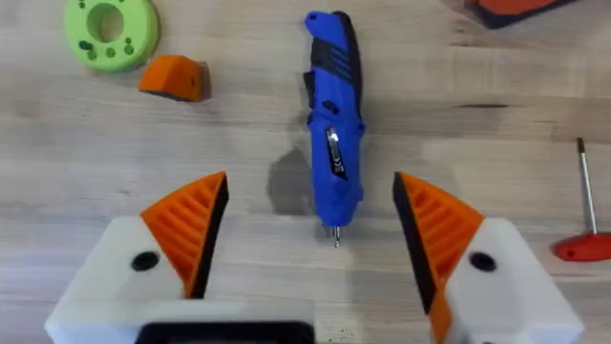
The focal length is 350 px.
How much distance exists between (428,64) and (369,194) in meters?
0.144

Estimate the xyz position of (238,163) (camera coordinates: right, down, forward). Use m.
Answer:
(-0.075, -0.003, 0.368)

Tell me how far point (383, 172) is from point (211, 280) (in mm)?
220

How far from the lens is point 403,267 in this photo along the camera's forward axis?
1.224ft

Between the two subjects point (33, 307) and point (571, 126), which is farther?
point (33, 307)

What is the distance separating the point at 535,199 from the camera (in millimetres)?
361

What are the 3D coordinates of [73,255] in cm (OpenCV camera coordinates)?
(-26.1, 9.8, 38.5)

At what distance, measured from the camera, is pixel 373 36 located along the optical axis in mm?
351

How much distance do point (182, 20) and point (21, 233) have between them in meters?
0.294

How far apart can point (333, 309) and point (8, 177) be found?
382 mm

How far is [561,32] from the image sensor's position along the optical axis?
0.343 metres

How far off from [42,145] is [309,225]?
0.982 feet

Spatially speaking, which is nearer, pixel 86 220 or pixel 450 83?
pixel 450 83

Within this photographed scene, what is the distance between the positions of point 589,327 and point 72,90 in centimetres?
60.4

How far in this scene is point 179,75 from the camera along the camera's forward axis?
0.305m

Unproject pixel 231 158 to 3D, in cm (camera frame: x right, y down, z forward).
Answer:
(-8.2, -0.9, 36.8)

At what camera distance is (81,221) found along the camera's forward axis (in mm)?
381

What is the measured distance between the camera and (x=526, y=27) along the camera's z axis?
344 millimetres

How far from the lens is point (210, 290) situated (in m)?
0.383

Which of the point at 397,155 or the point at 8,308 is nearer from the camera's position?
the point at 397,155

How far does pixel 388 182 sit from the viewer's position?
1.196 ft
